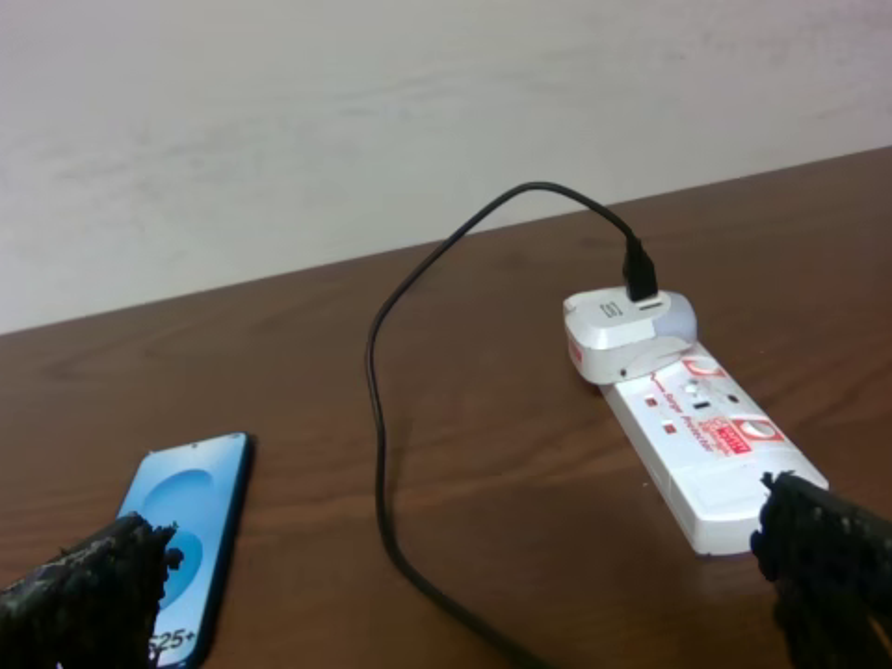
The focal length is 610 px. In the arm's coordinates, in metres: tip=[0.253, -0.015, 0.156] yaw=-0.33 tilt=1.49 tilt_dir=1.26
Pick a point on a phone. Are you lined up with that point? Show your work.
Phone: at (188, 485)
Where the gripper would land if lowered straight down: below the picture
Error right in the picture ~ -0.173 m
Error up in the picture ~ 0.194 m
Picture right, in the arm's axes = (cos(yaw), sin(yaw)) = (cos(-0.33), sin(-0.33)) = (0.946, -0.324)
Picture up, in the arm's axes = (-sin(yaw), cos(yaw)) = (0.324, 0.946)
Move = error right * picture right + error up * picture up = -0.173 * (0.946, -0.324) + 0.194 * (0.324, 0.946) = (-0.101, 0.240) m
New position = tip + move = (0.253, -0.015) + (-0.101, 0.240) = (0.152, 0.225) m
Distance to move = sqrt((-0.101)**2 + 0.240**2) = 0.260 m
Lined up (within 0.02 m)? 0.260 >= 0.02, so no
